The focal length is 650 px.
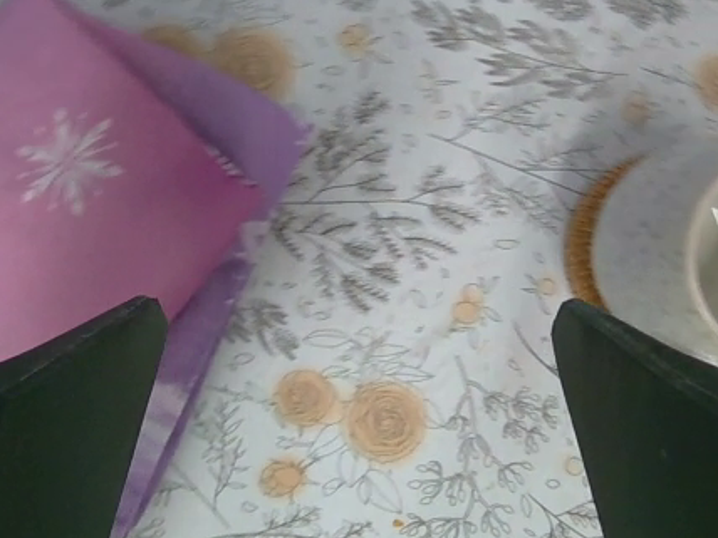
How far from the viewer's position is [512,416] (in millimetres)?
320

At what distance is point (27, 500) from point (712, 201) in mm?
224

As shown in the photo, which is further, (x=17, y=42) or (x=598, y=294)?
(x=598, y=294)

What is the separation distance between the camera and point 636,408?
0.106 metres

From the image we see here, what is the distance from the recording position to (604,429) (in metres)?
0.122

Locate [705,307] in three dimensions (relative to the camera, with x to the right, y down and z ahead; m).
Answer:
(0.122, 0.014, 0.227)

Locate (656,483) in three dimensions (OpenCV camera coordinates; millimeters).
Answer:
(46, 33, 100)

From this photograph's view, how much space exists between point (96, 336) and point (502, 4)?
26.8 cm

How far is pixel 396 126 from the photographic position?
0.312 meters

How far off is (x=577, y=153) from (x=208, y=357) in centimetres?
20.2

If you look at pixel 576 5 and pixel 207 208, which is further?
pixel 576 5

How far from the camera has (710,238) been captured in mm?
313

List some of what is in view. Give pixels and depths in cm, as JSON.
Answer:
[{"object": "coaster", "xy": [582, 247], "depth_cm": 31.2}]

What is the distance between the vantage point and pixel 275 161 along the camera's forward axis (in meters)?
0.293

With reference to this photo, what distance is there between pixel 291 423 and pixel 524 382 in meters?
0.114

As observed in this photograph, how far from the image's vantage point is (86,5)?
302 millimetres

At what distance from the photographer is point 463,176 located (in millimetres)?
314

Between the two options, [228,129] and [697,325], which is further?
[228,129]
